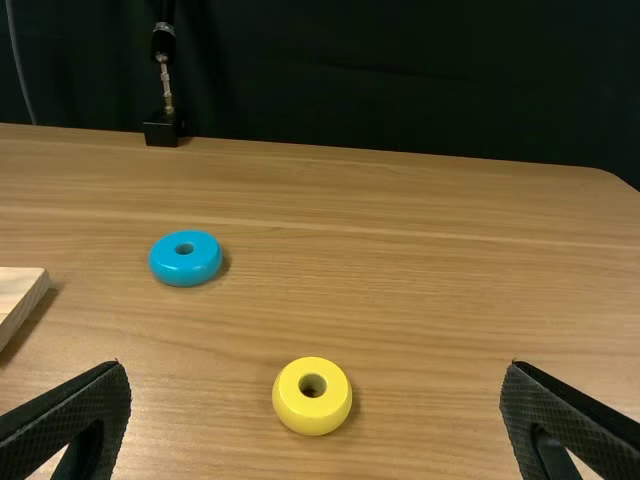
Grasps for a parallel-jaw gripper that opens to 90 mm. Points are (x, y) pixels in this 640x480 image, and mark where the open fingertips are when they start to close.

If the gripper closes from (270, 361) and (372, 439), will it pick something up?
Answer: Yes

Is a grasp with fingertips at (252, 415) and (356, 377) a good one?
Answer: Yes

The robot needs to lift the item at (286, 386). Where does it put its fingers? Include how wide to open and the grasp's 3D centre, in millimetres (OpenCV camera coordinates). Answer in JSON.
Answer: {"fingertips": [[256, 395], [366, 410]], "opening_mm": 70, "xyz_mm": [-2, 102, 245]}

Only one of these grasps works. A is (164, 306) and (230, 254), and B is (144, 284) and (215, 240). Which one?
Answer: B

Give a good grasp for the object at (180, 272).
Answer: [[137, 271], [233, 256]]

